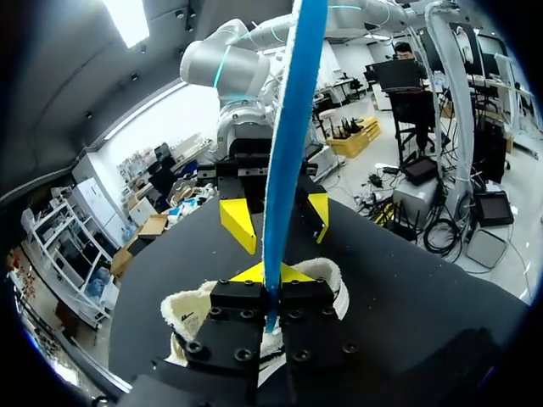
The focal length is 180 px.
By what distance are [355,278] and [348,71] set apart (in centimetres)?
683.6

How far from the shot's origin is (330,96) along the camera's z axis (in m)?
4.78

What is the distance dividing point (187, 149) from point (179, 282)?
445.9cm

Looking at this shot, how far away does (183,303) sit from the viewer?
4.57 inches

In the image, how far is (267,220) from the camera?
0.225 feet

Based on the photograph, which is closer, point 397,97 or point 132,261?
point 132,261

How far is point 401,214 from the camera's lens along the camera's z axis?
0.84 metres

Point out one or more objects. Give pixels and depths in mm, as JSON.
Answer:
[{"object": "shoe", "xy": [191, 309], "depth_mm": 122}, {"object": "insole", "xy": [288, 144], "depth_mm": 52}]

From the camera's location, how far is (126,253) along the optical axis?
1162 mm

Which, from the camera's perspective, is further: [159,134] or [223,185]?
[159,134]

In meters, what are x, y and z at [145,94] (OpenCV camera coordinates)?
(-3.070, -2.511, 2.941)

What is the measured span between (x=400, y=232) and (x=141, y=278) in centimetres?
121.5

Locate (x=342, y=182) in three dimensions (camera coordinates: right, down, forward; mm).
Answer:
(685, -160, 1685)

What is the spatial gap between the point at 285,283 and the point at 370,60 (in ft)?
23.26

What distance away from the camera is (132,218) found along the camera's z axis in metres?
2.91

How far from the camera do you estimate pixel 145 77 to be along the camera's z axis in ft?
8.91

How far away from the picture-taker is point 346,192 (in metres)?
1.54

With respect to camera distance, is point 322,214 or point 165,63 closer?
point 322,214
